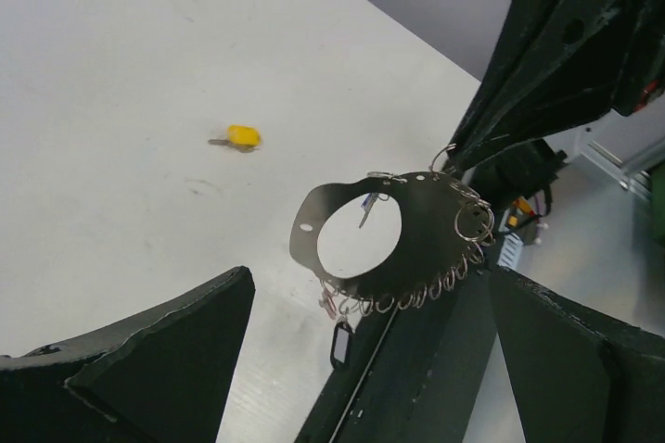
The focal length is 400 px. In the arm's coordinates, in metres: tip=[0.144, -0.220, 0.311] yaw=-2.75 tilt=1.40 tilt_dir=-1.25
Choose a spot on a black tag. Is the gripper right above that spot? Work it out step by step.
Black tag: pixel (343, 331)
Where the gripper would land: (261, 383)
Error right in the picture ≈ 0.081 m
Error up in the picture ≈ 0.059 m
Picture right, in the arm's axes = (cos(yaw), sin(yaw)) = (cos(-2.75), sin(-2.75)) = (-0.924, -0.382)
Picture up, in the arm's axes = (-sin(yaw), cos(yaw)) = (0.382, -0.924)
Move = error right · picture right + error up · picture up = 0.081 · (-0.924, -0.382) + 0.059 · (0.382, -0.924) = (-0.052, -0.085) m
New position = tip + move = (0.144, -0.220) + (-0.052, -0.085) = (0.092, -0.305) m
Distance to move = √((-0.052)² + (-0.085)²) = 0.100 m
Lined up (within 0.02 m)? 0.100 ≥ 0.02, so no
